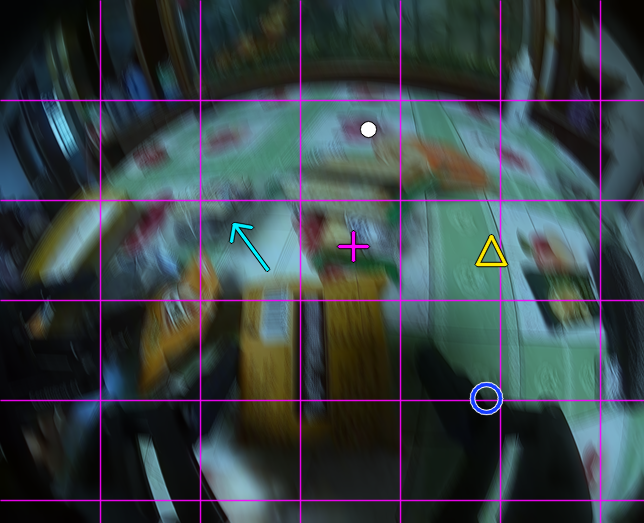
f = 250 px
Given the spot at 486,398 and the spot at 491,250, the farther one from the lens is the spot at 491,250.
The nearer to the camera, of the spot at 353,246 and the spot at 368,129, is the spot at 353,246.
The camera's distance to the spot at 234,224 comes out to 150 mm.
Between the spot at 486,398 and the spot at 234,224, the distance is 161 mm.
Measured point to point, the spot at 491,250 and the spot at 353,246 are 106 mm apart.
